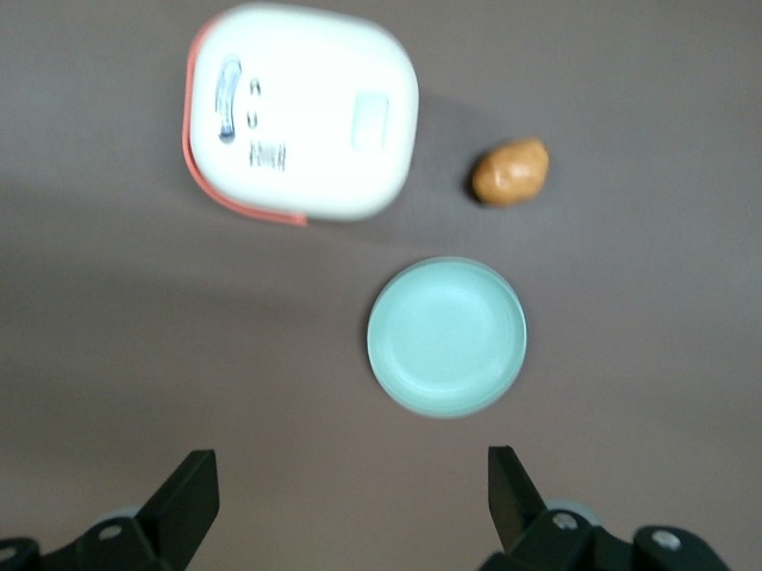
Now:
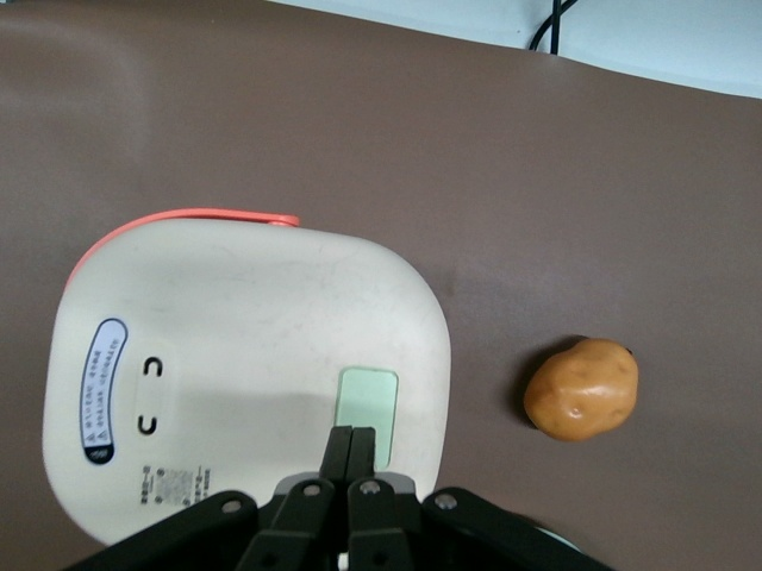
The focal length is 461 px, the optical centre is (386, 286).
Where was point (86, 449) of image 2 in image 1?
[219, 135]
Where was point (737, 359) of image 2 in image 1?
[623, 165]
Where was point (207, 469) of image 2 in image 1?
[284, 147]
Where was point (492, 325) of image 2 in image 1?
[455, 130]
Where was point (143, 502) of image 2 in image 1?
[250, 165]
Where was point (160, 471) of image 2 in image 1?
[259, 148]
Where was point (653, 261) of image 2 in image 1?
[572, 90]
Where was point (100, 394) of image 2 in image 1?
[226, 103]
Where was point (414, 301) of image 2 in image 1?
[399, 63]
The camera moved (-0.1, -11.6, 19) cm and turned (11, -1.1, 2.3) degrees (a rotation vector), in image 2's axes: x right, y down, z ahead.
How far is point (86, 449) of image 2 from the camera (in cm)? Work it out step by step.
In image 1: (219, 135)
Lens distortion: small
Without the rotation = (219, 135) rotated by (-11, 1.1, -2.3) degrees = (232, 235)
Parallax in y = 235 − 449 = -214 px
Pixels from centre = 235 − 286 = -51 px
Depth = (focal length × move down − pixels from centre × move ahead) ÷ parallax = (461 × (-11.6) − (-51) × 19) ÷ (-214) = (-5347.6 − (-969)) ÷ (-214) = -4378.6 ÷ (-214) = 20.5 cm
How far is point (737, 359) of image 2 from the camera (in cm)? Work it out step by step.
In image 1: (623, 165)
Lens distortion: small
Without the rotation = (623, 165) rotated by (-11, 1.1, -2.3) degrees = (623, 246)
Parallax in x = 623 − 737 = -114 px
Pixels from centre = 623 − 386 = 237 px
Depth = (focal length × move right − pixels from centre × move ahead) ÷ parallax = (461 × (-0.1) − 237 × 19) ÷ (-114) = (-46.1 − 4503) ÷ (-114) = -4549.1 ÷ (-114) = 39.9 cm
